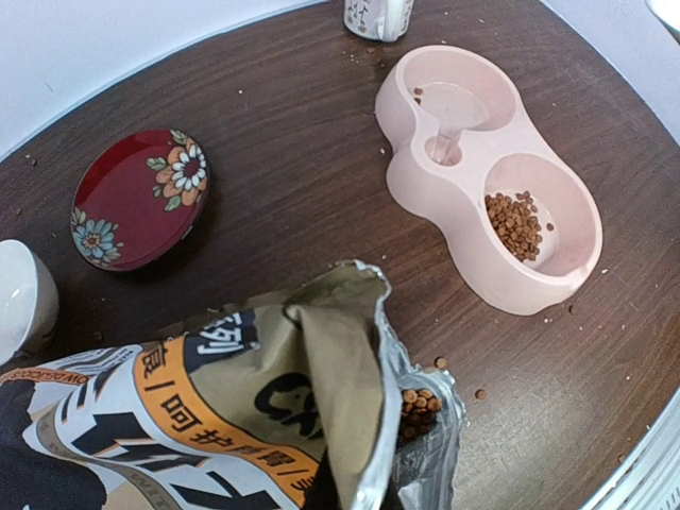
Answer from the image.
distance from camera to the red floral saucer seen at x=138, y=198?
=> Approx. 12.1 inches.
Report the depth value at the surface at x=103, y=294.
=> Approx. 11.2 inches.
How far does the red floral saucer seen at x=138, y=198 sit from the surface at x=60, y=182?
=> Approx. 5.4 inches.
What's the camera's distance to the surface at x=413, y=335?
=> Approx. 11.4 inches.
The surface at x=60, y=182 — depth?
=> Approx. 12.6 inches.
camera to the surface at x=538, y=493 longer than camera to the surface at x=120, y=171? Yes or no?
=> No.
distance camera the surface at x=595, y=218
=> Approx. 11.0 inches.
